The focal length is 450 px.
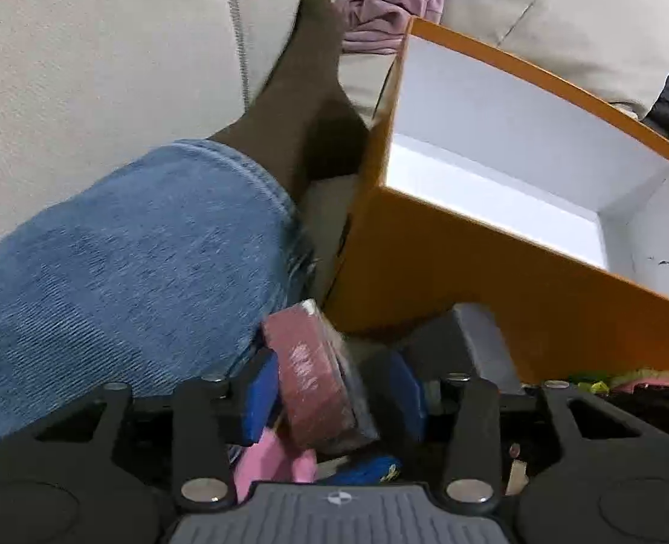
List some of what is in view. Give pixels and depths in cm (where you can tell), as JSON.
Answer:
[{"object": "open orange box", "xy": [457, 259], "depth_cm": 20.1}, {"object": "tilted red packet", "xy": [314, 382]}]

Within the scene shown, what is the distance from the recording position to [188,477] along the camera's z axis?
6.5cm

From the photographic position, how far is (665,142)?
311 mm

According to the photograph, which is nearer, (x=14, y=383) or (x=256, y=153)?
(x=14, y=383)

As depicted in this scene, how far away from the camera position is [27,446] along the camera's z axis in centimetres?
6.3

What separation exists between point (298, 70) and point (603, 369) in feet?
1.066

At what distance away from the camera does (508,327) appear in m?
0.231

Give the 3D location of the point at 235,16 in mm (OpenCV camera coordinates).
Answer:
(-78, -200, 312)

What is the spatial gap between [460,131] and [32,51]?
1.065ft

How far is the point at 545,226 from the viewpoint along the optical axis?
369mm

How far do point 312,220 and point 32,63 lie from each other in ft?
0.705

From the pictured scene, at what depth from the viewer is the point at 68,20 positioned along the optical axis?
17.1 cm

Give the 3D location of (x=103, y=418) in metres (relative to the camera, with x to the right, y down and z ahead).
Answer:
(-0.046, 0.029, 0.079)

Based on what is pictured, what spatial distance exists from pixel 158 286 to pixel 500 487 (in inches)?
5.25

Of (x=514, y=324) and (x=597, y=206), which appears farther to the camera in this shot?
(x=597, y=206)

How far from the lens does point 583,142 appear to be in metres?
0.337

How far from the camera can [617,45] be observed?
453mm
